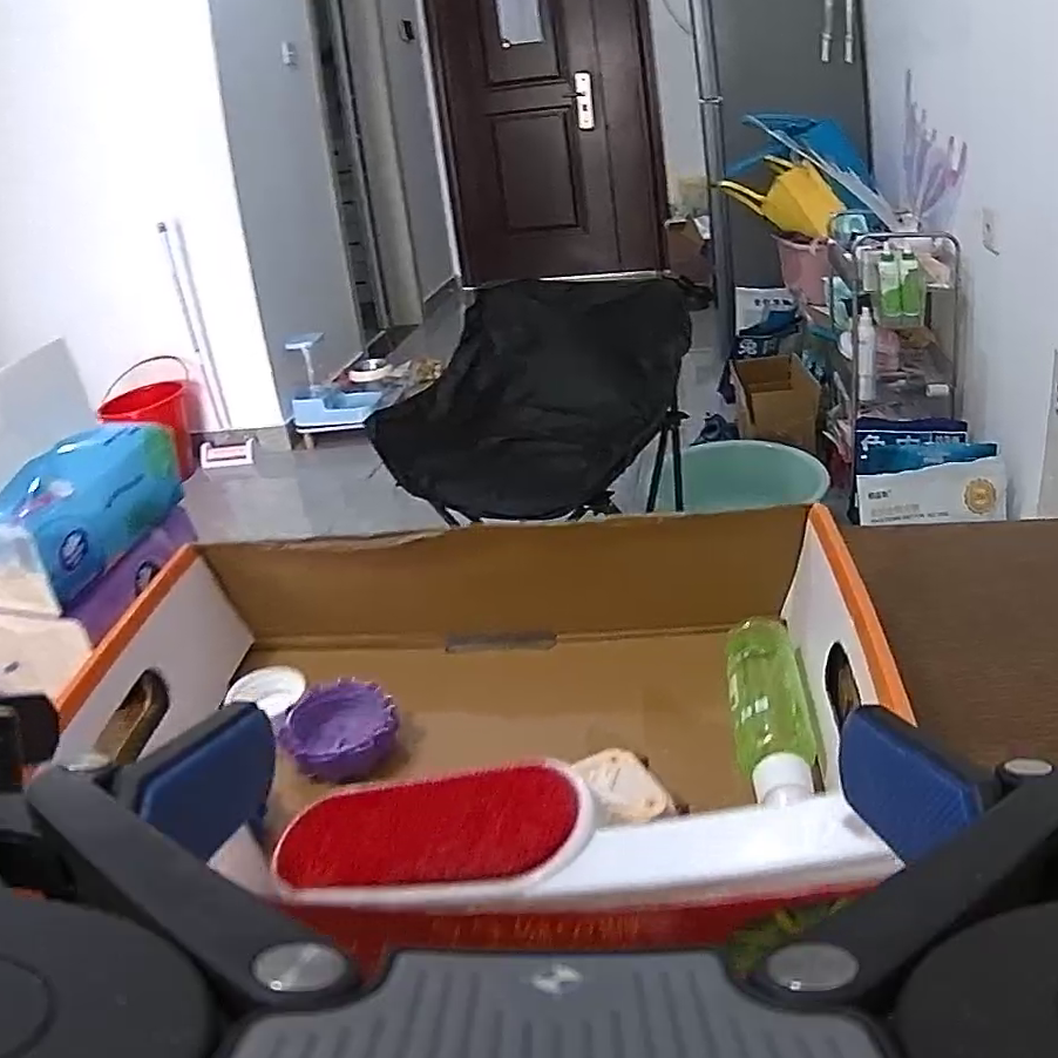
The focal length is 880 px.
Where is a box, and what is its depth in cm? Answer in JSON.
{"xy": [775, 386], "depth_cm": 228.3}
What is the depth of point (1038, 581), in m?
0.441
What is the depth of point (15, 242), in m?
2.609
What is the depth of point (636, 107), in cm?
419.7
